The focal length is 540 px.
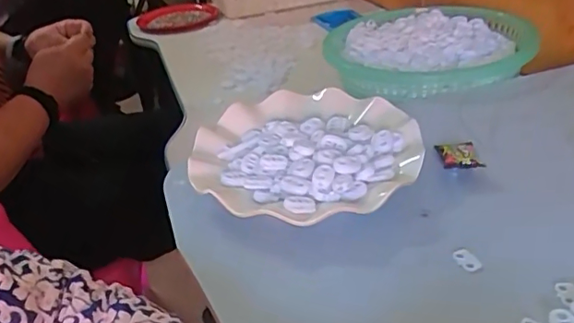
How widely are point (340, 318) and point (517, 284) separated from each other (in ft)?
0.363

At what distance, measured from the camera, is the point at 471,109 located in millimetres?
520

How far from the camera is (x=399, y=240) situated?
365 mm

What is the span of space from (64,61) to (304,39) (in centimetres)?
42.0

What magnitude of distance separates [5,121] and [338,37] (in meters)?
0.449

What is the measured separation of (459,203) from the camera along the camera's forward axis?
40.1 centimetres

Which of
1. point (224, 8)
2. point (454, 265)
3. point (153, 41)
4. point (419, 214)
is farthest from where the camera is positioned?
point (224, 8)

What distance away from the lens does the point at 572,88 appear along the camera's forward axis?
0.529m

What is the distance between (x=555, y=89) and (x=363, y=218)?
0.294m

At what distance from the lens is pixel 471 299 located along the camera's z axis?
0.323 m

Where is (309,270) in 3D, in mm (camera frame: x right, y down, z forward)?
(15, 73, 360)

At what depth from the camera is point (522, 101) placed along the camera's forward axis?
52.5 cm

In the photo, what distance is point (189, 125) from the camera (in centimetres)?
74.2

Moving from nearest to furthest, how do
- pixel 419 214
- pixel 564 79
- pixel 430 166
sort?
pixel 419 214 < pixel 430 166 < pixel 564 79

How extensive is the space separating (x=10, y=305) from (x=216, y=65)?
722mm

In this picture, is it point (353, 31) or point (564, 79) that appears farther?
point (353, 31)

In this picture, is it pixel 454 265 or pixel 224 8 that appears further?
pixel 224 8

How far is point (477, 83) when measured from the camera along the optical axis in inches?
21.71

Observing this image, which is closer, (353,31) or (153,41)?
(353,31)

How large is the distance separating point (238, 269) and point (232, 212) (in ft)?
0.134

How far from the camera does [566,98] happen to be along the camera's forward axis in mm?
511

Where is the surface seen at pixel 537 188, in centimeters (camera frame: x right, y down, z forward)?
(18.7, 2.0, 40.4)

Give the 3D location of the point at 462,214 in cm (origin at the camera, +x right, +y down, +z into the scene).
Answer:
(12.8, 3.9, 39.3)
